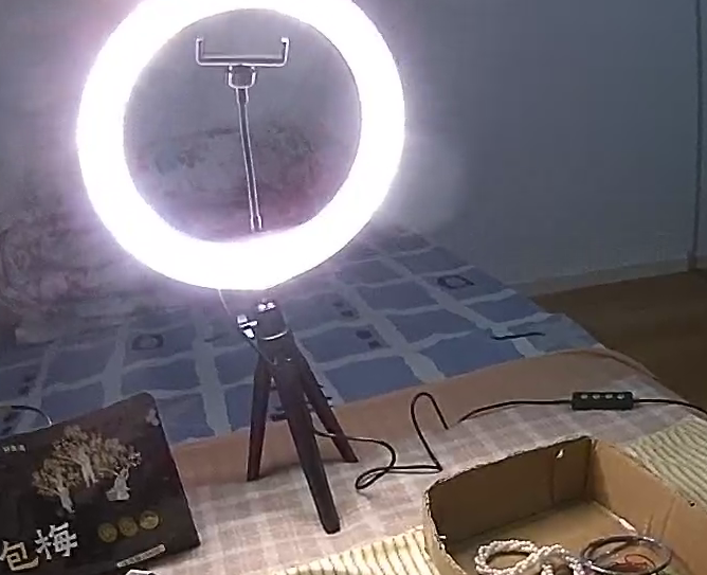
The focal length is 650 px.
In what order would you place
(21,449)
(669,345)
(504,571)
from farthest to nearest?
(669,345) > (21,449) > (504,571)

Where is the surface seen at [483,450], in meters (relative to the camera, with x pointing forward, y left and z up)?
(0.634, -0.130, -0.163)

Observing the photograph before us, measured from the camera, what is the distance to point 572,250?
2083 mm

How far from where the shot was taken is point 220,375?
944mm

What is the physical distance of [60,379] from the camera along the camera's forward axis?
1022 millimetres

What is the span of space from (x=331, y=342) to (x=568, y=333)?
366 millimetres

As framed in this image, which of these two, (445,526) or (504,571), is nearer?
(504,571)

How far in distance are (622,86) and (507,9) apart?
47.8 cm

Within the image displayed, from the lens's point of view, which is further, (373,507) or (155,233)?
(373,507)

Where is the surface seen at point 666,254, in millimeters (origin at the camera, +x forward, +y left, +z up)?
(2171, -1116, 148)

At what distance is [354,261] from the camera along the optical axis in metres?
1.490

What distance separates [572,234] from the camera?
81.41 inches

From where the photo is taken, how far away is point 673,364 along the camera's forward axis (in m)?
1.494

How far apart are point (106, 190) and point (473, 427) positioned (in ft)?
1.447

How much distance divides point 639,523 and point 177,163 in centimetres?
105.0

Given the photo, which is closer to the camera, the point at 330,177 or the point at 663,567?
the point at 663,567

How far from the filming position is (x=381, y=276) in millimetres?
1350

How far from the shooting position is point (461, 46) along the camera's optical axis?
5.937ft

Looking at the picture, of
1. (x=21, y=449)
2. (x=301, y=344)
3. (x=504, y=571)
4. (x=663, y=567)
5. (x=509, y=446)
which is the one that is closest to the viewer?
(x=663, y=567)

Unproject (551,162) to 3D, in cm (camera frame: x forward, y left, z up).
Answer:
(198.3, -61.4, 41.0)

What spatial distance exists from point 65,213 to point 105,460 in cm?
80.6

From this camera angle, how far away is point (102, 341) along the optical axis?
3.823ft

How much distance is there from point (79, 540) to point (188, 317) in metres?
0.762
